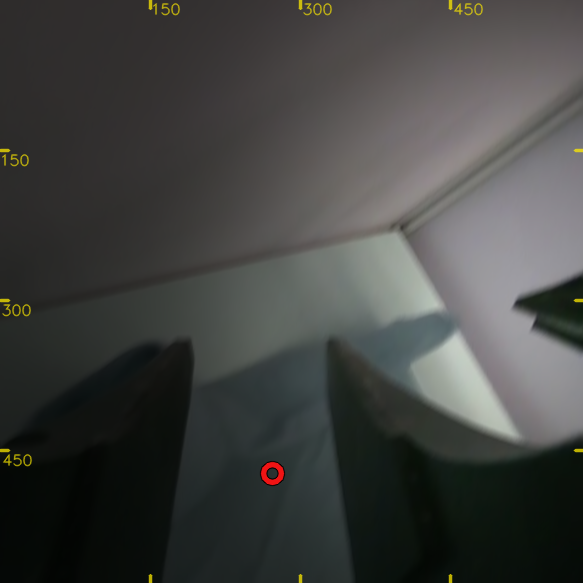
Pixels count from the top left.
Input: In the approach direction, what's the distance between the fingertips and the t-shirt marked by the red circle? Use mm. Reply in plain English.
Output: Only counting the approach direction, the t-shirt marked by the red circle is forward of the fingertip plane by 91 mm.
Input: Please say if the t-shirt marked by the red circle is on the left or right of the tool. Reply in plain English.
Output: The side of the gripper that the t-shirt marked by the red circle is on is the right.
